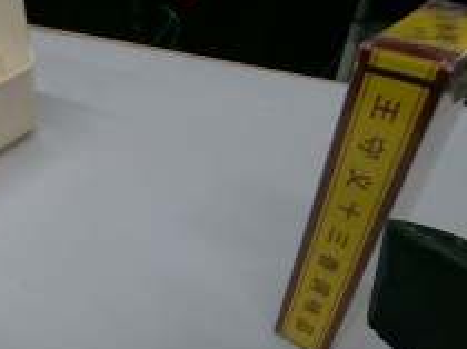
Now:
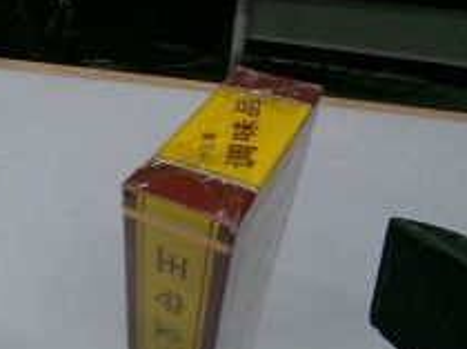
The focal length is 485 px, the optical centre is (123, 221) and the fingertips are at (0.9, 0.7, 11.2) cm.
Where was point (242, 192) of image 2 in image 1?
[454, 53]
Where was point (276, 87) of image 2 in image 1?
out of view
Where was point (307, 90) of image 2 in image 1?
out of view
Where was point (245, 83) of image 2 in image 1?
[439, 7]
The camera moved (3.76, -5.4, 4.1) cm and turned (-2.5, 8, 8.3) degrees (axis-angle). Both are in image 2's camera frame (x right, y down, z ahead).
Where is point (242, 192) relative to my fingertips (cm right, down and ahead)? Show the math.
In image 1: (454, 53)
Lens distortion: small
Corrected for the turn = (454, 53) rotated by (2.5, -8, -8.3) degrees = (341, 4)
Disparity in y = 4 - 192 = -188 px
Pixels from centre = 4 - 221 = -217 px
Depth = (focal length * move down - pixels from centre * move ahead) / disparity = (485 * (-5.4) - (-217) * 4.1) / (-188) = (-2619 - (-889.7)) / (-188) = -1729.3 / (-188) = 9.2 cm
Right of the camera = (x - centre x) * depth / focal length = (242 - 123) * 9.2 / 485 = 2.3 cm
Down from the camera = (y - centre y) * depth / focal length = (192 - 221) * 9.2 / 485 = -0.6 cm
From the fingertips = (right, down, depth) - fingertips = (2.3, -0.6, 9.2) - (0.9, 0.7, 11.2) = (1.4, -1.3, -2.0) cm
If I closed now, would that point be between the fingertips? maybe
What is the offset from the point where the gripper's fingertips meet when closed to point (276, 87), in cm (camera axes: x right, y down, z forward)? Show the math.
In image 1: out of view, so can't triangulate
Estimated depth: about 12.1 cm
Right of the camera = (x - centre x) * depth / focal length = (276 - 123) * 12.1 / 485 = 3.8 cm
Down from the camera = (y - centre y) * depth / focal length = (87 - 221) * 12.1 / 485 = -3.3 cm
From the fingertips = (right, down, depth) - fingertips = (3.8, -3.3, 12.1) - (0.9, 0.7, 11.2) = (2.9, -4.0, 0.9) cm
If I closed now, would that point be between the fingertips? no
